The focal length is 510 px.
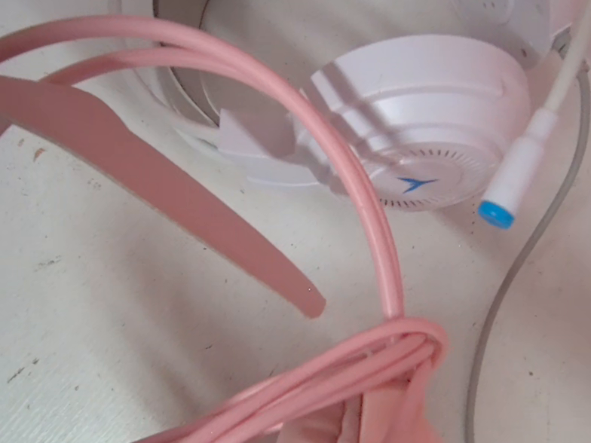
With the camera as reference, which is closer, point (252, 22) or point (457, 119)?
point (457, 119)

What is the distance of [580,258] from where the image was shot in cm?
24.0

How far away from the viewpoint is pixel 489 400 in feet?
0.76

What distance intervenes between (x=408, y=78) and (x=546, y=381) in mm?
155

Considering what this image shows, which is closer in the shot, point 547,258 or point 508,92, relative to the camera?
point 508,92

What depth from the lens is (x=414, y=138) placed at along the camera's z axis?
17.7 centimetres

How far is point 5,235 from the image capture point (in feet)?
0.94

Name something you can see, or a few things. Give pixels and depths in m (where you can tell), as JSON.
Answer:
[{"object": "white headset", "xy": [424, 106], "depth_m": 0.172}, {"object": "pink cable", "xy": [205, 441]}]

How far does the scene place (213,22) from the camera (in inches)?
11.97

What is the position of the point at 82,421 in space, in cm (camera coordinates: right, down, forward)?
(-10.2, 9.2, 25.8)

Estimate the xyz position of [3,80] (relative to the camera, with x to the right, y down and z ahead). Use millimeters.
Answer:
(-79, -36, 150)

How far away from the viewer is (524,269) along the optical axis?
9.55 inches

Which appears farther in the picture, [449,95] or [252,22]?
[252,22]

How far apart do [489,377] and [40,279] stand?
0.23m

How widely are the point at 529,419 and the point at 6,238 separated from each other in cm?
28.0

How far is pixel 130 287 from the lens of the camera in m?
0.27

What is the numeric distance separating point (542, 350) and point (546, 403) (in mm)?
23

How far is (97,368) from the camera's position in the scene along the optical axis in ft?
0.86
